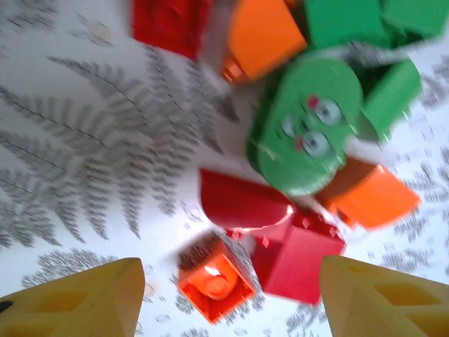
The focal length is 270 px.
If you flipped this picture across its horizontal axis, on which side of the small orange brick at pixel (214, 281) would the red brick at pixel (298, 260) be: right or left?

right

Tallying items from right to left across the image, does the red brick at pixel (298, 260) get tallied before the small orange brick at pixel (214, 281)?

yes

